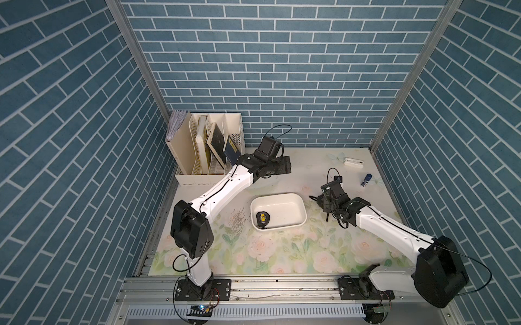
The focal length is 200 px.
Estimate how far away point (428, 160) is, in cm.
84.4
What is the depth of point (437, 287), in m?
0.41
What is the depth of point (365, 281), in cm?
66.3
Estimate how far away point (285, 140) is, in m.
1.22
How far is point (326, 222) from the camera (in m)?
0.93
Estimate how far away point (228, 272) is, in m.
0.80
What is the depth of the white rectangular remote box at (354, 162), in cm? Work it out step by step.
Actual size ≈ 11.8 cm
Edge pixels: (343, 160), (364, 164)
Apparent size = √((364 - 343)² + (164 - 160)²) = 21 px
Depth = focal length × actual size / apparent size = 200 × 11.8 / 21 = 112.4 cm
